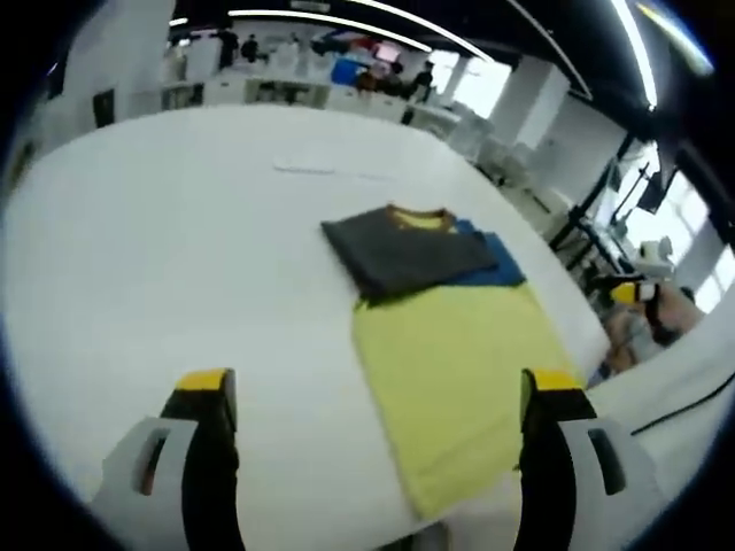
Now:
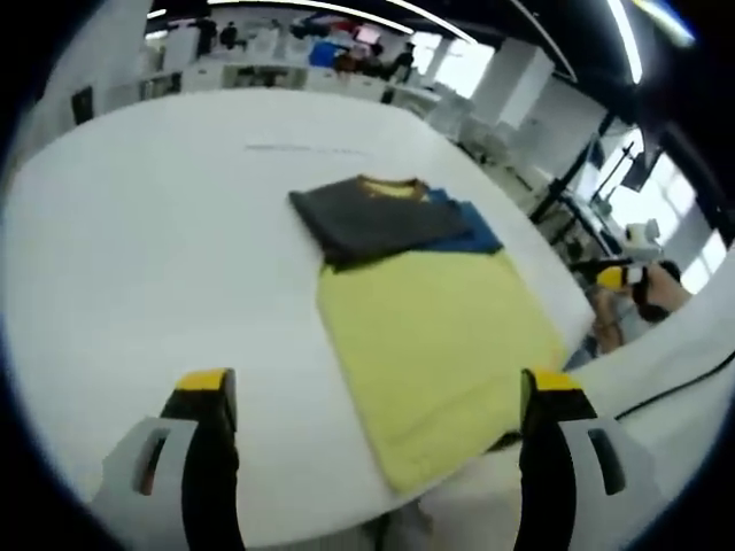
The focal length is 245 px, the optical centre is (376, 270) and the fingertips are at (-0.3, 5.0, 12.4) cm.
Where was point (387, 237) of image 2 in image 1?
[417, 270]
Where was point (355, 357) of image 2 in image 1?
[388, 393]
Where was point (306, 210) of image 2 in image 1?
[339, 242]
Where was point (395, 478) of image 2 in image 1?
[420, 504]
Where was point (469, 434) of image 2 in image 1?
[493, 464]
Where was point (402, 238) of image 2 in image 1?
[431, 272]
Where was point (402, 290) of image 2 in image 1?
[432, 326]
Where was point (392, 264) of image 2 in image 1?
[423, 299]
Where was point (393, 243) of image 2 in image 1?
[423, 278]
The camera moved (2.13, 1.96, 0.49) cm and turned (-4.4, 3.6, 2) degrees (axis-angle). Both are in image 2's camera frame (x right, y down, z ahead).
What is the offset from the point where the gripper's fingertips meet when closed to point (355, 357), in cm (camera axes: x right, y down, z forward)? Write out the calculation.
In image 1: (388, 393)
Lens distortion: too large to triangulate
Depth: about 21.8 cm
Right of the camera: about -2.0 cm
Down from the camera: about 8.1 cm
Offset = (right, down, depth) - fingertips = (-2.0, 8.1, 21.8) - (-0.3, 5.0, 12.4) = (-1.7, 3.1, 9.4) cm
Is that point where the fingertips would close? no
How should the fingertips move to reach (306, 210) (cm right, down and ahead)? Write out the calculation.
In image 1: (339, 242)
Lens distortion: too large to triangulate
Depth: about 30.5 cm
Right of the camera: about -9.3 cm
Down from the camera: about -7.9 cm
Offset = (right, down, depth) - fingertips = (-9.3, -7.9, 30.5) - (-0.3, 5.0, 12.4) = (-9.0, -12.9, 18.1) cm
Is that point where the fingertips would close? no
